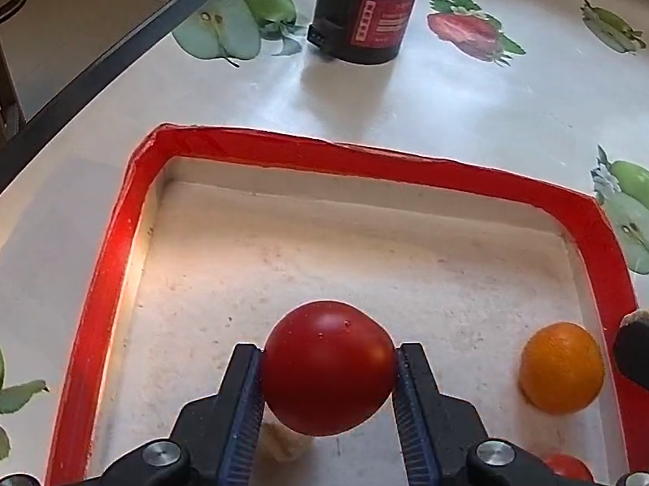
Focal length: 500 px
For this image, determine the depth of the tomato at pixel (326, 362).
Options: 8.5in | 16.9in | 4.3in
4.3in
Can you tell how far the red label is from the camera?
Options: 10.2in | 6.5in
10.2in
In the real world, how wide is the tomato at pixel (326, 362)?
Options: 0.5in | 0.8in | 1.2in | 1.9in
1.2in
